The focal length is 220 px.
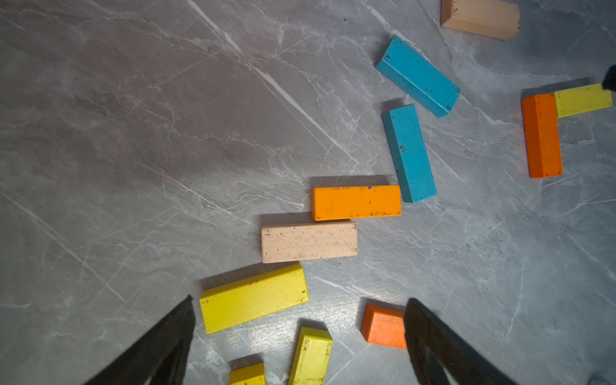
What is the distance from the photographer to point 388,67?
0.703 ft

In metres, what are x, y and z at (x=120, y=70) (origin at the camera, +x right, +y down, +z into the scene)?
(-0.150, -0.093, 0.179)

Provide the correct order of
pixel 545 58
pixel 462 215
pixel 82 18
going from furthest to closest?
pixel 545 58 > pixel 462 215 > pixel 82 18

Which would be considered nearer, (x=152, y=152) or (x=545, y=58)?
(x=152, y=152)

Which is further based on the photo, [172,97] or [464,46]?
[464,46]

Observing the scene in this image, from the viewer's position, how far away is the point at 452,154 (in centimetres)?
23.8

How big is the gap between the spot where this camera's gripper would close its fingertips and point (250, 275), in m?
0.114

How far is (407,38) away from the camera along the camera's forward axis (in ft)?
0.757

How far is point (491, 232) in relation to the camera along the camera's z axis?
24.5 centimetres

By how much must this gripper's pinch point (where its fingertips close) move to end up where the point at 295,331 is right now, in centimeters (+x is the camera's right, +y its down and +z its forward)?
(-0.6, 7.5, 10.8)

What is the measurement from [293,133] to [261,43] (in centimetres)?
8.2

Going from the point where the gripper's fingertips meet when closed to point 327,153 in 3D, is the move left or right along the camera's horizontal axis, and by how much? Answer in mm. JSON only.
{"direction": "right", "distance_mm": 25}

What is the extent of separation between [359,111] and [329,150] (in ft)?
0.165

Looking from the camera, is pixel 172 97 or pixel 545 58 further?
pixel 545 58

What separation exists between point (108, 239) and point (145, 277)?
0.041 meters

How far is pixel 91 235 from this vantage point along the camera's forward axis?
0.174 m

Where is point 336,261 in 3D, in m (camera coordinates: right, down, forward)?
(0.034, 0.066, 0.211)

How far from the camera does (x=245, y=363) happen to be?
19.5 cm

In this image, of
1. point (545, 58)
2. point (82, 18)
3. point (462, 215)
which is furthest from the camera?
point (545, 58)

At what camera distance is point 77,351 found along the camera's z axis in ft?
0.563

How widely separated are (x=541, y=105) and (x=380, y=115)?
0.194 m

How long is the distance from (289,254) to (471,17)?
0.300 metres

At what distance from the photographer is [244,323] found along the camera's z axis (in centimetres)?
19.5

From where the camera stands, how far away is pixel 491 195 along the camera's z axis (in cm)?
24.6

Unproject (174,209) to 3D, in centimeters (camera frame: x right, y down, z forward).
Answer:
(-10.9, 1.6, 18.6)

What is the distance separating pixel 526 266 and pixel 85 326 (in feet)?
1.467

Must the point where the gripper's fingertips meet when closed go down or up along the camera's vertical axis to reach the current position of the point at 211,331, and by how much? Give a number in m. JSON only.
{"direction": "down", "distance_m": 0.058}
